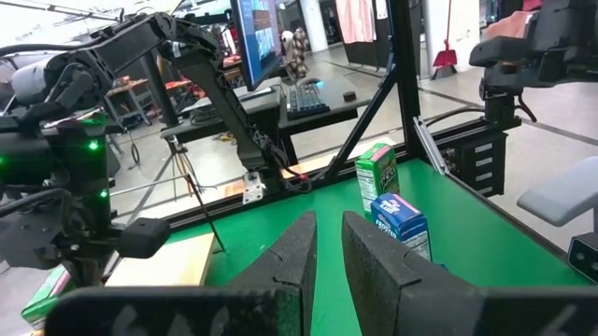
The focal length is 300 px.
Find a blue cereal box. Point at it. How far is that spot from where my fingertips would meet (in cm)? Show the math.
Where the fingertips would meet: at (329, 223), depth ≈ 11.0 cm
Blue cereal box: at (397, 217), depth ≈ 37.5 cm
Ahead = object depth - fingertip depth = 37.5 - 11.0 = 26.5 cm
Right of the fingertips ≈ 10.9 cm
Down from the fingertips ≈ 3.9 cm
Total distance = √(ahead² + right² + down²) = √(26.5² + 10.9² + 3.9²) = 28.9 cm
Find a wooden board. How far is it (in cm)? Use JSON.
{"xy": [175, 267], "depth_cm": 53.6}
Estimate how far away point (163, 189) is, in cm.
324.5
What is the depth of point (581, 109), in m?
2.553
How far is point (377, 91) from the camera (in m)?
0.695
